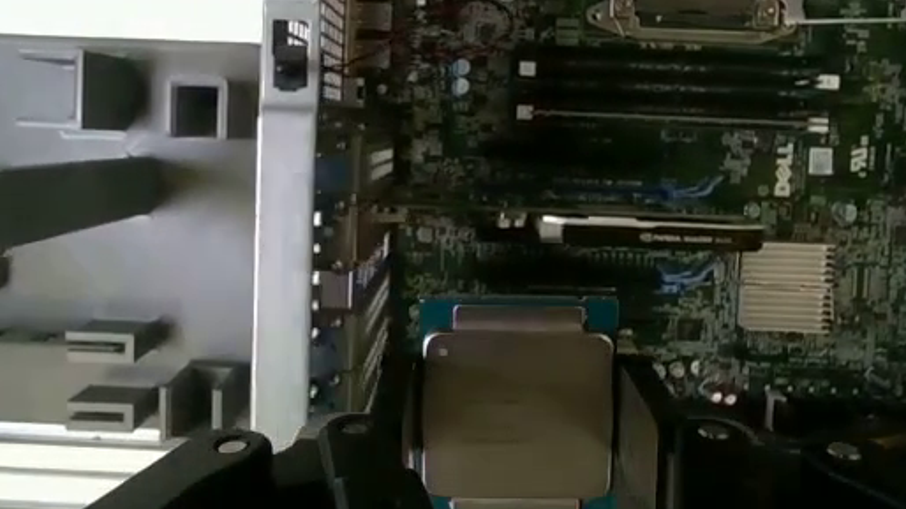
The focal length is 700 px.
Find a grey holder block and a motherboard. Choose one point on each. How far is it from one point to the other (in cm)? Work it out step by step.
Grey holder block: pixel (103, 405), depth: about 35.1 cm
Motherboard: pixel (670, 66), depth: about 34.2 cm
Offset across the image: about 33.2 cm
Depth offset = 35.1 - 34.2 = 0.9 cm
Straight-line distance = sqrt(offset across the image^2 + depth offset^2) = sqrt(33.2^2 + 0.9^2) = 33.2 cm
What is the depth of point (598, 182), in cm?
34.6
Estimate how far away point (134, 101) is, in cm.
36.5
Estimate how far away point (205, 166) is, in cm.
36.6
